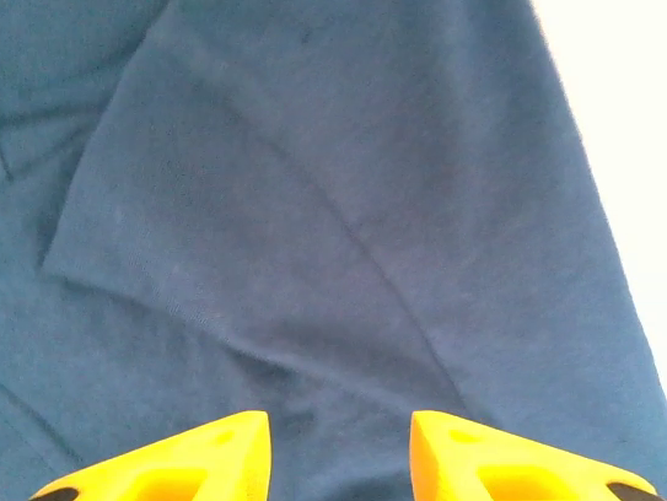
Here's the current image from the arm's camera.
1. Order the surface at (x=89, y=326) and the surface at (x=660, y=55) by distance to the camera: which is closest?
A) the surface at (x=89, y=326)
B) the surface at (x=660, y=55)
A) the surface at (x=89, y=326)
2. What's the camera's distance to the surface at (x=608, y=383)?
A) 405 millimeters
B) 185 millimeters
B) 185 millimeters
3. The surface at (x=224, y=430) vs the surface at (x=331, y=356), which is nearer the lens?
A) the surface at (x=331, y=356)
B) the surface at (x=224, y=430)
B) the surface at (x=224, y=430)
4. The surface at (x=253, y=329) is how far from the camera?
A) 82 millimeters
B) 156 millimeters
B) 156 millimeters
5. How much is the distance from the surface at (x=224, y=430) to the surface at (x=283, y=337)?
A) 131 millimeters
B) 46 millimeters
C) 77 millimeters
C) 77 millimeters
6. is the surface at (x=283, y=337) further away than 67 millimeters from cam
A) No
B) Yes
B) Yes
